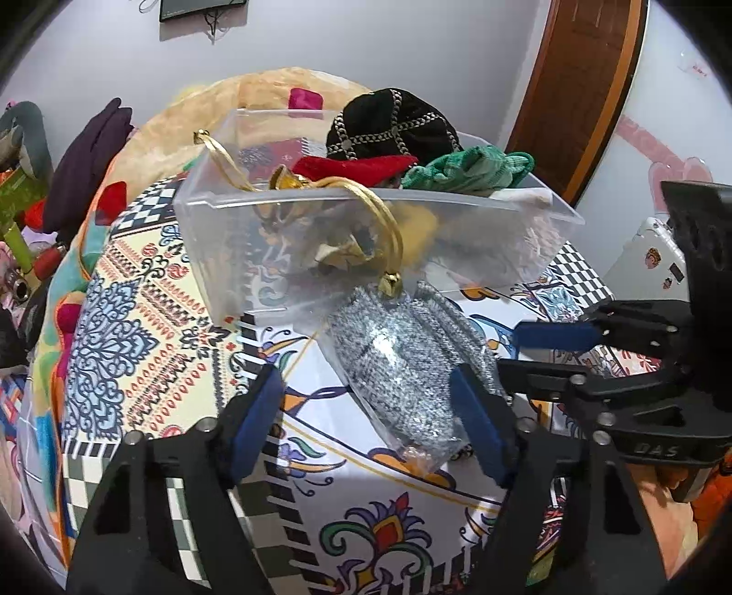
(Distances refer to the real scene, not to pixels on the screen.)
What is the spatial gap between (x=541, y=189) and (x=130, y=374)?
25.1 centimetres

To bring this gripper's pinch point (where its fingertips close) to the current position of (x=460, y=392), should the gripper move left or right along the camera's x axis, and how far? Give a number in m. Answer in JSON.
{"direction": "right", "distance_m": 0.036}

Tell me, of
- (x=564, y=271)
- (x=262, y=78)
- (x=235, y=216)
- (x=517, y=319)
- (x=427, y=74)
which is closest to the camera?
(x=235, y=216)

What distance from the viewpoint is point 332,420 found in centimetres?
11.8

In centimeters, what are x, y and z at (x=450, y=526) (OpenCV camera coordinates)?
(3.7, 10.2, 8.9)

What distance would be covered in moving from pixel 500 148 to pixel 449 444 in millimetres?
2439

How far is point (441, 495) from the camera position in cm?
10.0

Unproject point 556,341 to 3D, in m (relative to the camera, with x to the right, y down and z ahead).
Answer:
(0.117, 0.028, 0.143)

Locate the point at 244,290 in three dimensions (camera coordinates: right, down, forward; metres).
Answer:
(-0.060, -0.002, 0.129)

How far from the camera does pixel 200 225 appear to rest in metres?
0.090

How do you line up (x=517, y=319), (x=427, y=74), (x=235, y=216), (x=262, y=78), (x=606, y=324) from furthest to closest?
(x=427, y=74) > (x=262, y=78) > (x=517, y=319) > (x=606, y=324) > (x=235, y=216)

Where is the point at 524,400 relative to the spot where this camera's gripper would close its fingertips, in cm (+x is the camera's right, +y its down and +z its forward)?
(9.3, 2.7, 0.9)

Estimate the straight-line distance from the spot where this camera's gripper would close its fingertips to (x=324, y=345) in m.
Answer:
0.025

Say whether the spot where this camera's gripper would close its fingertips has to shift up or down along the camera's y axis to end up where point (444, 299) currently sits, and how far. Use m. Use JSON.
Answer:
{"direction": "up", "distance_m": 0.033}

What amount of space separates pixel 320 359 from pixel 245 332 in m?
0.043

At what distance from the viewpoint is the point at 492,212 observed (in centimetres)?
13.2

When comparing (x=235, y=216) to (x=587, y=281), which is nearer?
(x=235, y=216)

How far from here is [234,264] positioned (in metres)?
0.113

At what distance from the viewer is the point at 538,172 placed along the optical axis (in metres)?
1.629

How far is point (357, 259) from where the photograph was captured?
13.5 centimetres

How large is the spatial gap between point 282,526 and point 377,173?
0.540 ft

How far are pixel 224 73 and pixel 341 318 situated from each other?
1.446 metres

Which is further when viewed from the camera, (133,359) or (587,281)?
(587,281)

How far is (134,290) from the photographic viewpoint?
138 mm

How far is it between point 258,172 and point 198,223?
0.169 meters

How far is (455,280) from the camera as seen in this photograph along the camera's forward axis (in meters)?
0.179

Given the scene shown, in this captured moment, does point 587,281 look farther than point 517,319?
Yes
